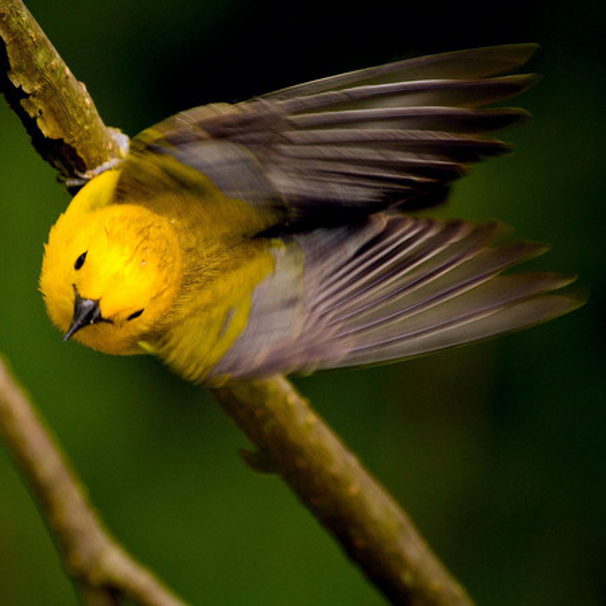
Prompt: what is distance of the yellow warbler bird at (x=303, y=226) to the camera
A rough figure will do.
Response: 229 millimeters

